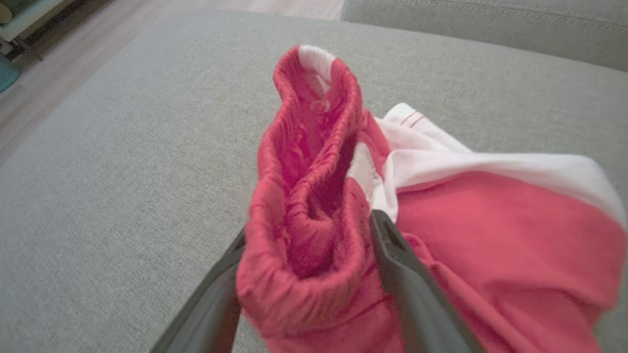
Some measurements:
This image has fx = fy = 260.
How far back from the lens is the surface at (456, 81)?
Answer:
Approximately 21.9 centimeters
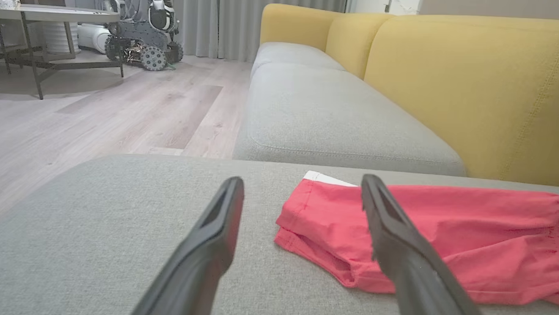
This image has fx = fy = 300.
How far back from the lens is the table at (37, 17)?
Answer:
Approximately 155.5 centimeters
